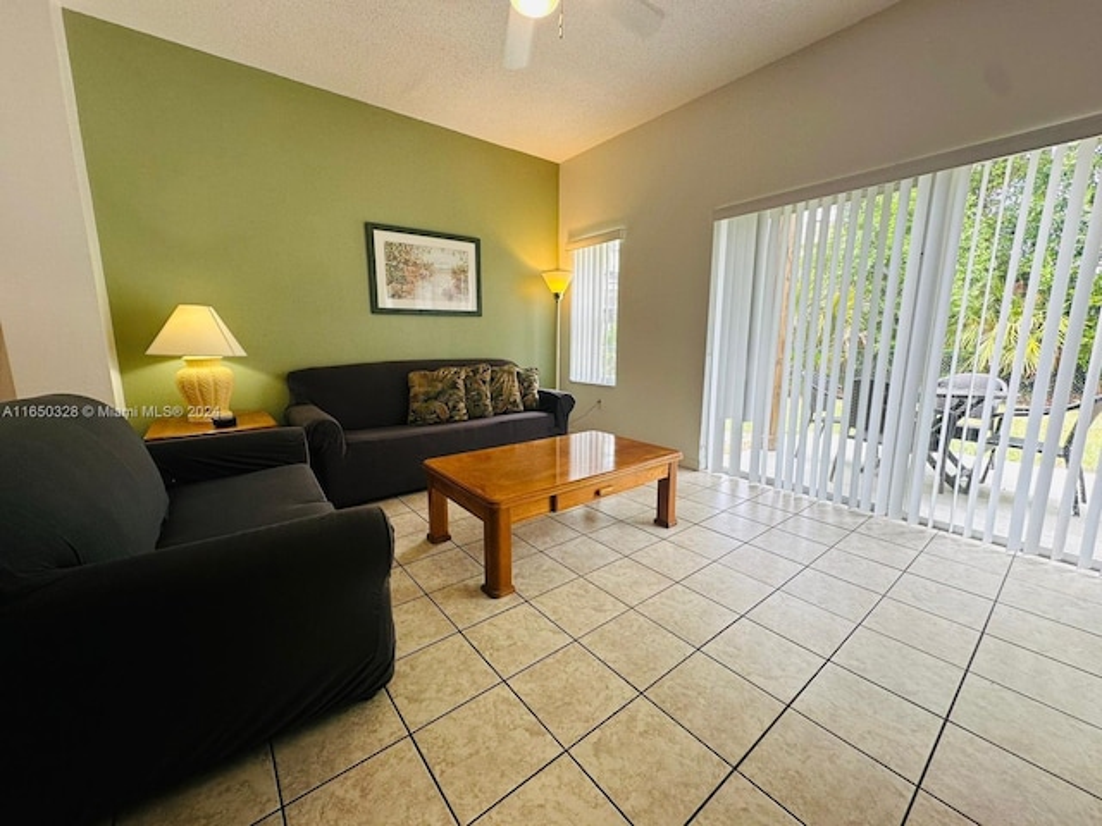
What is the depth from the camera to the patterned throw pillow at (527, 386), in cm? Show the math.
Opposite edges: (526, 367), (532, 410)
Physical size parallel to the image plane ≈ 36.8 cm
Size in the image = √((532 − 526)² + (410 − 367)²) = 43 px
Focal length ≈ 440 px
Depth = focal length × physical size ÷ size in the image = 440 × 36.8 ÷ 43 = 376.6 cm
